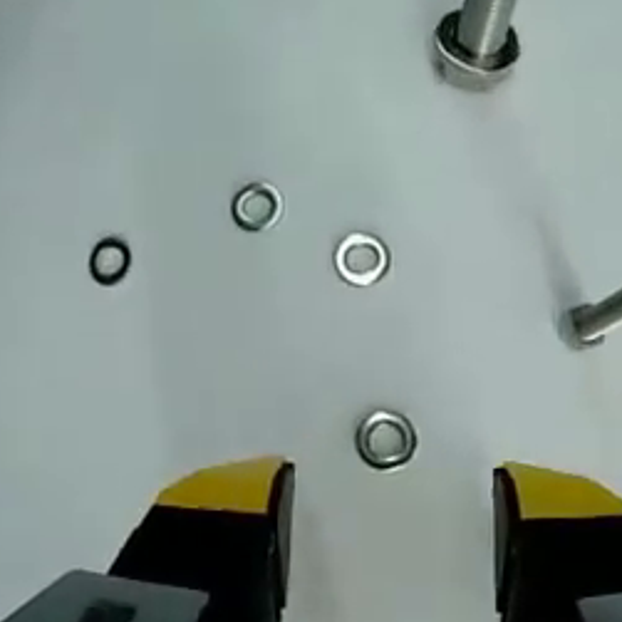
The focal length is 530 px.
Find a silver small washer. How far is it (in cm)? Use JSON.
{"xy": [375, 427], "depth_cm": 15.9}
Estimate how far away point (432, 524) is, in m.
0.148
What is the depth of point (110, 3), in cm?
22.6
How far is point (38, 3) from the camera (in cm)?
22.9
